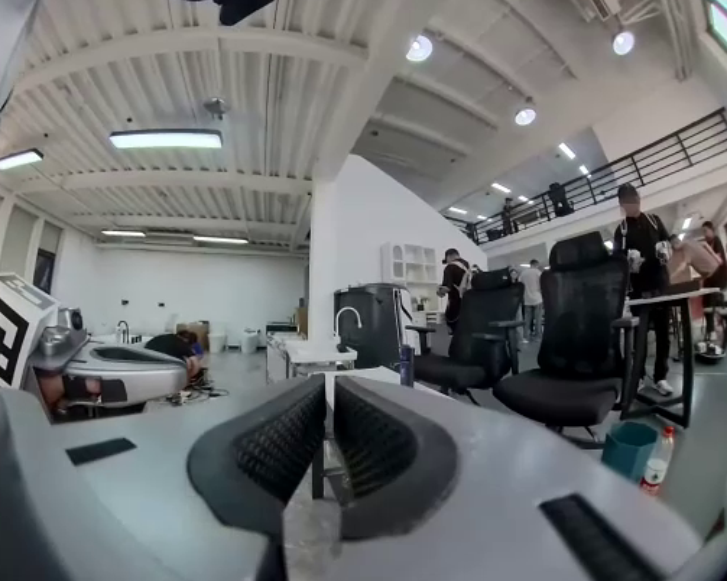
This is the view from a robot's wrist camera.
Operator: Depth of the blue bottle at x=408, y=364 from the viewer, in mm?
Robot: About 942 millimetres
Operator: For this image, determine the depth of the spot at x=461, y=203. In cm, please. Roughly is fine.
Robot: About 763 centimetres
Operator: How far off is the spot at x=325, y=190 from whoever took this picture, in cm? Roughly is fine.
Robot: About 242 centimetres
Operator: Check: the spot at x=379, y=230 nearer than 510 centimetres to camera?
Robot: Yes
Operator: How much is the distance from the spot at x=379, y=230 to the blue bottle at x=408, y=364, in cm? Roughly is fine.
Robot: About 300 centimetres
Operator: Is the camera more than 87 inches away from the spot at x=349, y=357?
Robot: No
